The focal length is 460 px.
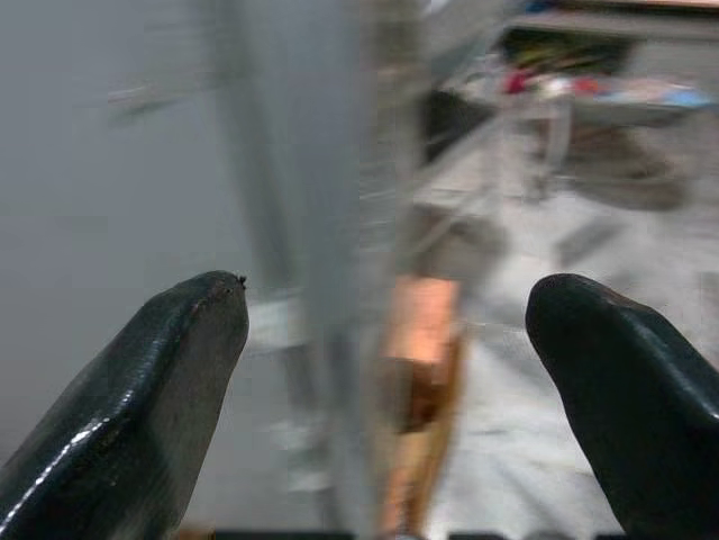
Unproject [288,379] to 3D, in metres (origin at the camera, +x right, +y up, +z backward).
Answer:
(-0.041, -0.060, -0.253)

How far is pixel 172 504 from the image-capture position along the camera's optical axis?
0.069m

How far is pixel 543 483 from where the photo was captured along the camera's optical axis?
824mm

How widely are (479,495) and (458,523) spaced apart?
6.1 cm

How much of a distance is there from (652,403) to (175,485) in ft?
0.236

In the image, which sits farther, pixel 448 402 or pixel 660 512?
pixel 448 402

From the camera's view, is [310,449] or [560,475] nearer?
[310,449]

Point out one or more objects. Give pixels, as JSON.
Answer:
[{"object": "fridge", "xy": [325, 282]}]

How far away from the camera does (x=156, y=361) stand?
0.064m

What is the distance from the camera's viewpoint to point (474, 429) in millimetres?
894

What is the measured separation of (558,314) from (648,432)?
0.029 metres

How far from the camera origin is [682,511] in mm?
61

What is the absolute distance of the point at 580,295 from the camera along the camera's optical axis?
87 millimetres

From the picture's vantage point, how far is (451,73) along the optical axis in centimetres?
100.4

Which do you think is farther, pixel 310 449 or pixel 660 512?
pixel 310 449

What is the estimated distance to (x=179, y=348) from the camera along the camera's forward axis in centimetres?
6.8

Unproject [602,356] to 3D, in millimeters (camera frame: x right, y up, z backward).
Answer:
(41, -15, -78)

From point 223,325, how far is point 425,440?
829 mm
